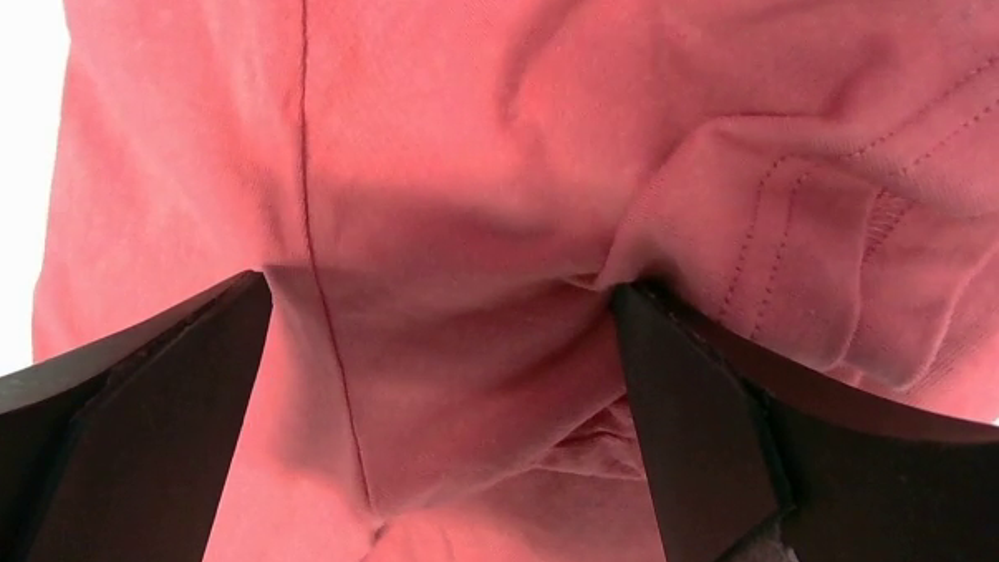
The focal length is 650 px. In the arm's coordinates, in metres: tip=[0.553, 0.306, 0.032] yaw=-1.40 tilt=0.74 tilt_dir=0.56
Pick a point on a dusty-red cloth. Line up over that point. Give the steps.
Dusty-red cloth: pixel (453, 68)
Where the gripper would land: (441, 287)
Gap right in the image ≈ 0.003 m
Gap up in the image ≈ 0.049 m
Image right, in the arm's axes = (cos(yaw), sin(yaw)) = (cos(-1.40), sin(-1.40)) = (0.170, -0.985)
Image up, in the arm's axes = (-sin(yaw), cos(yaw)) = (0.985, 0.170)
Move = gap right × image right + gap up × image up = 0.003 × (0.170, -0.985) + 0.049 × (0.985, 0.170) = (0.049, 0.005) m
Target = tip + move = (0.553, 0.306) + (0.049, 0.005) = (0.602, 0.311) m
Distance to move = √(0.049² + 0.005²) = 0.049 m
Lined up already (within 0.02 m)? 0.049 ≥ 0.02, so no
